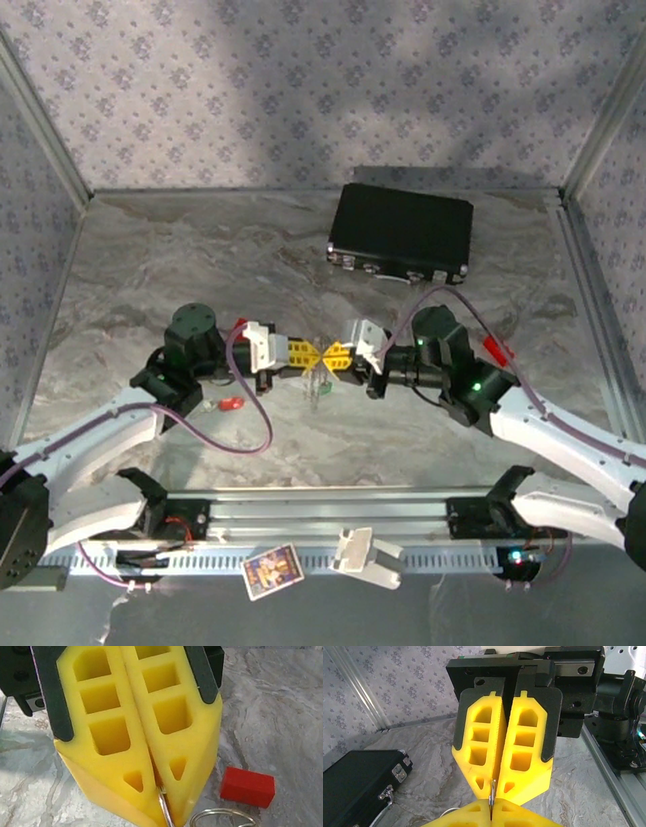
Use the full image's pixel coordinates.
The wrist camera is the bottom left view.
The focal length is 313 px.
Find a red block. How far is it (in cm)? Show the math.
Location: (246, 786)
Opposite edges: (222, 781), (274, 793)
Size in pixels = sqrt((274 - 222)**2 + (793 - 781)**2) = 53 px
Real size ~ 6.2 cm
Depth = focal length * real size / size in pixels = 313 * 6.2 / 53 = 36.6 cm
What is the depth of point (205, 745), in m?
0.091
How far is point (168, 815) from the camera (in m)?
0.086
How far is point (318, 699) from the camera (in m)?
0.589
